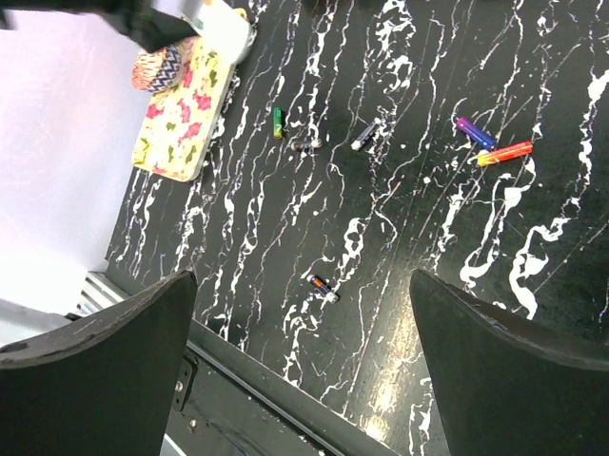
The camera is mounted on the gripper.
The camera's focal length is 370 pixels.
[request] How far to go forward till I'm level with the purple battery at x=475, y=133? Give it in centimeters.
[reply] 21.0
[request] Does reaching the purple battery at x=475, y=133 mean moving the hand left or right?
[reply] right
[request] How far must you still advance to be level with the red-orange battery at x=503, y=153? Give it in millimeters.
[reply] 181
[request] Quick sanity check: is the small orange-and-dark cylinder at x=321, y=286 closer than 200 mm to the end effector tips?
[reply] No
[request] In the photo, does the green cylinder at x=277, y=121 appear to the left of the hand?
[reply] Yes
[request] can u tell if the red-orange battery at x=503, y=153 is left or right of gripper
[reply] right
